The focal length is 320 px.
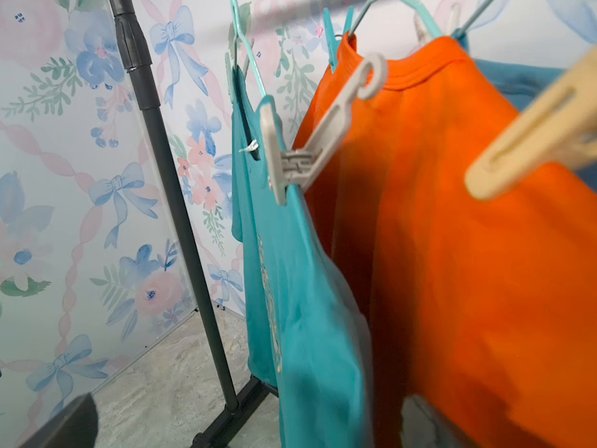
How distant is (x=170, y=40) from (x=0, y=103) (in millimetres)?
332

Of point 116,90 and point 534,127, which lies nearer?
point 534,127

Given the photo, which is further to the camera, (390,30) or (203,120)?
(203,120)

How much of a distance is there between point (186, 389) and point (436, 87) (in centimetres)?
72.4

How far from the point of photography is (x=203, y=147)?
714mm

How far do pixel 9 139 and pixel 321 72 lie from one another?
570 millimetres

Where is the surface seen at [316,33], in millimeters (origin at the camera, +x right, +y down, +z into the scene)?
(22, -258, 481)

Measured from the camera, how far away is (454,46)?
0.465 ft

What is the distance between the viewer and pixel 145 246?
0.799 metres

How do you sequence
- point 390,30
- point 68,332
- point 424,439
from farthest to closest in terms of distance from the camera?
point 68,332 → point 390,30 → point 424,439

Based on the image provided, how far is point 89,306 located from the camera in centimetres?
70.3

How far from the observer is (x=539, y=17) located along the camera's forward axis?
354 mm

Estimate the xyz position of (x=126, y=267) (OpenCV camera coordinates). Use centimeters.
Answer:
(-44.2, 10.6, 76.6)

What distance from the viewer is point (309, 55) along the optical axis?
0.499 meters

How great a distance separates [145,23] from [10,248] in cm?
51.3

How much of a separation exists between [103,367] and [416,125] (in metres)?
0.904

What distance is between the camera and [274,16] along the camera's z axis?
50.4cm

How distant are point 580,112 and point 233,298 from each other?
0.862 meters

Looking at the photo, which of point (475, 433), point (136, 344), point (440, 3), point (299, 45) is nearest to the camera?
point (475, 433)

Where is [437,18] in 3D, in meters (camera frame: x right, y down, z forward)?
(0.155, -0.220, 0.400)

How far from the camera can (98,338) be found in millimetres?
732

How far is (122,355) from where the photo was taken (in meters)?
0.794

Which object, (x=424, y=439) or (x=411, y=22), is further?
(x=411, y=22)
